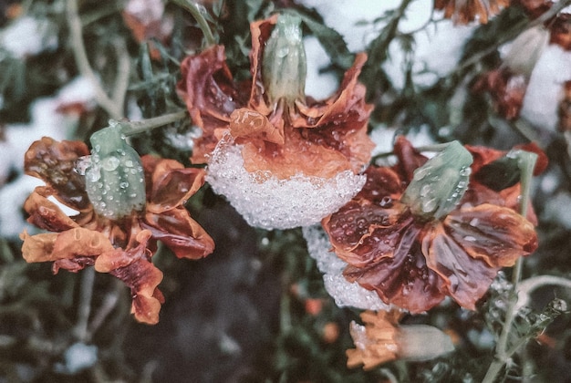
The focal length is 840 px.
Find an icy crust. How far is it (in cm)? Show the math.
Location: (275, 191)
Edge pixels: (206, 177), (343, 204)
Span in the image = √((343 - 206)² + (204 - 177)²) = 140 px
Actual span ≈ 2.8 cm
Depth = focal length × actual span / span in the image = 840 × 2.8 / 140 = 16.8 cm
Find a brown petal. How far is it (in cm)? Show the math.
Location: (209, 96)
Edge pixels: (204, 162), (210, 47)
Span in the image = √((210 - 204)² + (162 - 47)²) = 115 px
Actual span ≈ 2.2 cm
Depth = focal length × actual span / span in the image = 840 × 2.2 / 115 = 16.1 cm
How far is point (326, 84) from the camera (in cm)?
21.5
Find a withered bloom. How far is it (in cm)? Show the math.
Location: (433, 226)
Edge pixels: (337, 253), (545, 164)
Span in the image = √((545 - 337)² + (253 - 164)²) = 226 px
Actual span ≈ 4.3 cm
Depth = focal length × actual span / span in the image = 840 × 4.3 / 226 = 16.0 cm
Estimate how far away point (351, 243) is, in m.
0.16
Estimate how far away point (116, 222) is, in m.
0.16
